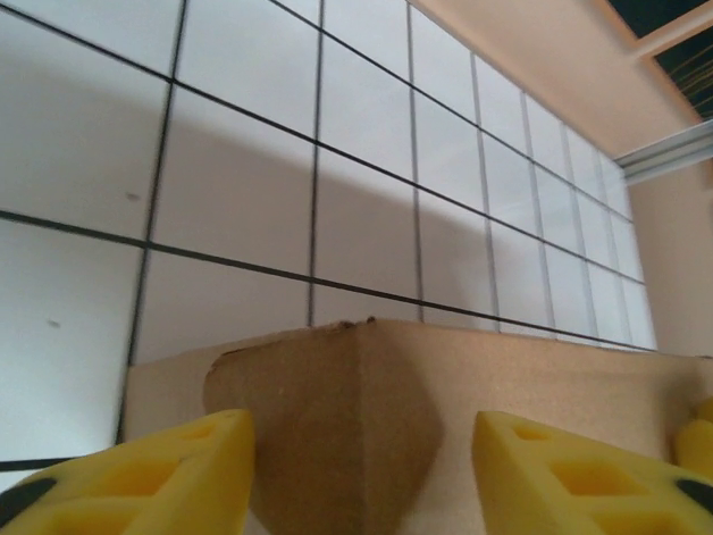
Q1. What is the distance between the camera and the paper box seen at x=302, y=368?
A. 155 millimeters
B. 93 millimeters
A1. B

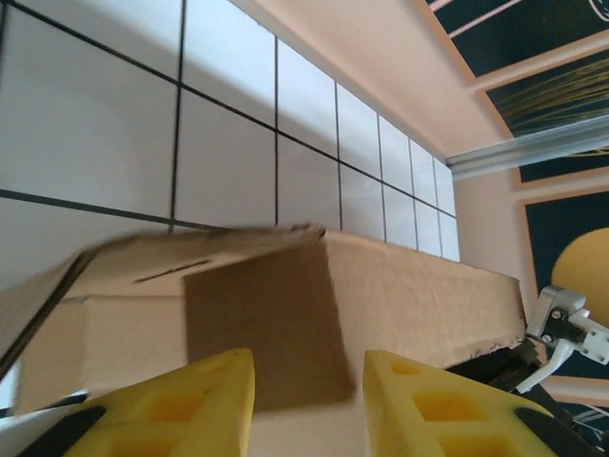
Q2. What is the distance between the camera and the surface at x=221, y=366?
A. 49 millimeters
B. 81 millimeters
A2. B

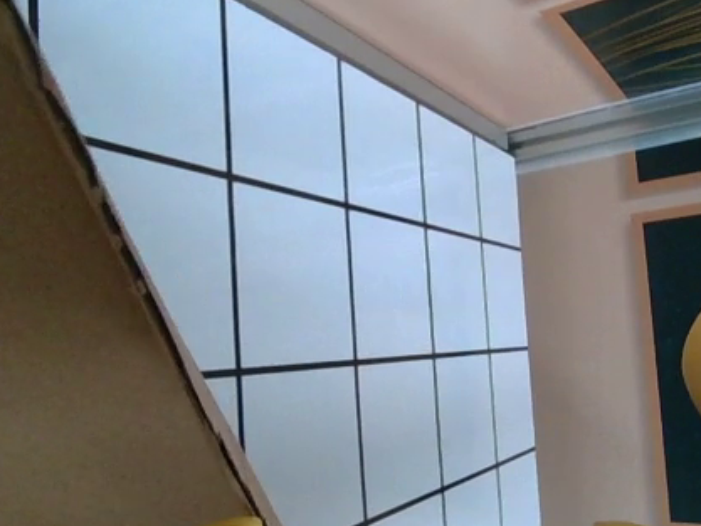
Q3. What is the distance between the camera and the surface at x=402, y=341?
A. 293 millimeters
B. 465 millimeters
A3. B

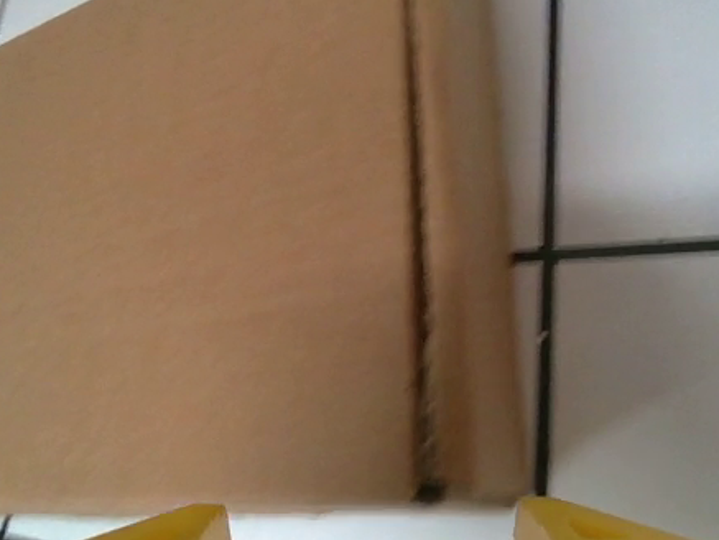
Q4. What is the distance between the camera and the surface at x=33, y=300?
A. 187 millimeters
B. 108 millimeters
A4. A

